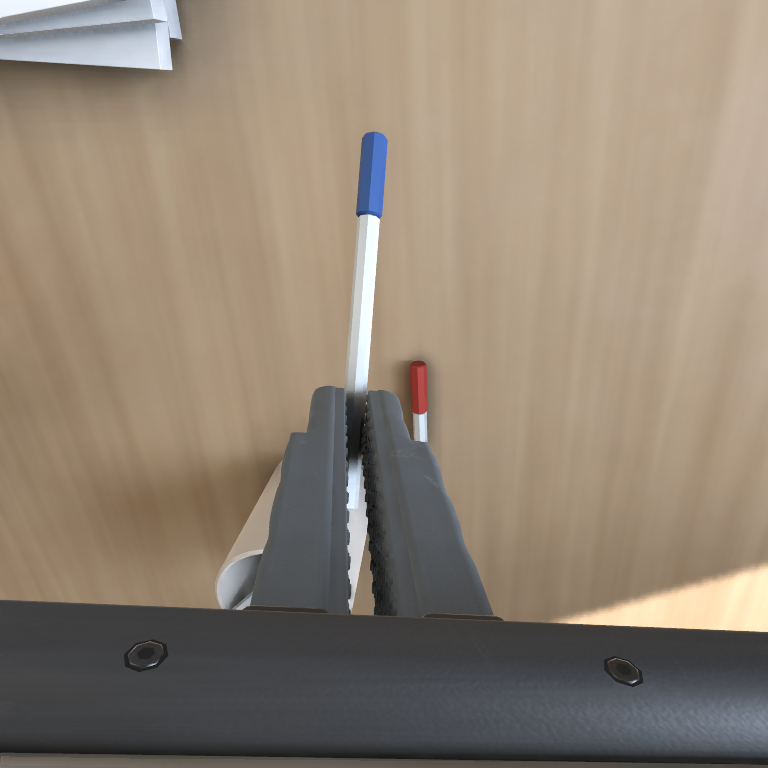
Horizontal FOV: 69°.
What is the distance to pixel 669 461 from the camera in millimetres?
342

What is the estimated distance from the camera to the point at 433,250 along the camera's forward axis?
0.302 m

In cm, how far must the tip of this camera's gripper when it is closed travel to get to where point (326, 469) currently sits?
7.0

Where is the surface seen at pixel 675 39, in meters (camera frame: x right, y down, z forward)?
(0.127, -0.151, 0.246)

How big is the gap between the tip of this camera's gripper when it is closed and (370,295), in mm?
46

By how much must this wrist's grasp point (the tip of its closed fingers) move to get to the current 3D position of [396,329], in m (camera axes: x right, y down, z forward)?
(0.019, -0.044, 0.118)

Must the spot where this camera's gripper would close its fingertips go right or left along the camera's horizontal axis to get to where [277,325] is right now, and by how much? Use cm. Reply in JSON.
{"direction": "left", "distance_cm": 5.2}

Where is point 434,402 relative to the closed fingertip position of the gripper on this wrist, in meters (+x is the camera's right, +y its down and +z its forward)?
(0.042, -0.002, 0.137)

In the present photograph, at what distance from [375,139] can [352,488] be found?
0.131 meters

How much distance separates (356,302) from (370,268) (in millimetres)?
14

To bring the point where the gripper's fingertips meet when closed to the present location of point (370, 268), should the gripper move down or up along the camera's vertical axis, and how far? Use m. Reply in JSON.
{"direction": "up", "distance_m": 0.056}

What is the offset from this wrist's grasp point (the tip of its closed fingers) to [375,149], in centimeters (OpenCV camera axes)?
(0.8, -10.1, 0.5)

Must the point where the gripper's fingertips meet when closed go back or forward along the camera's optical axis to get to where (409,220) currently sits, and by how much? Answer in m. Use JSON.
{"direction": "forward", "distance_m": 0.089}

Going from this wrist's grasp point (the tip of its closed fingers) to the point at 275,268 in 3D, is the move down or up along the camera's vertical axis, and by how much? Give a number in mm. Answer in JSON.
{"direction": "up", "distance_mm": 78}

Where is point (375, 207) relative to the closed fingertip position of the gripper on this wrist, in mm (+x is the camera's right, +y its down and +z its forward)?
(8, -79, 3)

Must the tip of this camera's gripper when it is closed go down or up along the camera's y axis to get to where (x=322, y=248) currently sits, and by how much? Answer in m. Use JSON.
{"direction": "up", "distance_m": 0.087}

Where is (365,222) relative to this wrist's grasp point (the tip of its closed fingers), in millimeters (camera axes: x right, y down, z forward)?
(4, -73, 3)

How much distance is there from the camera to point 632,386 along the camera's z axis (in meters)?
0.323

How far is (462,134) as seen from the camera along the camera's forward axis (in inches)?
10.78
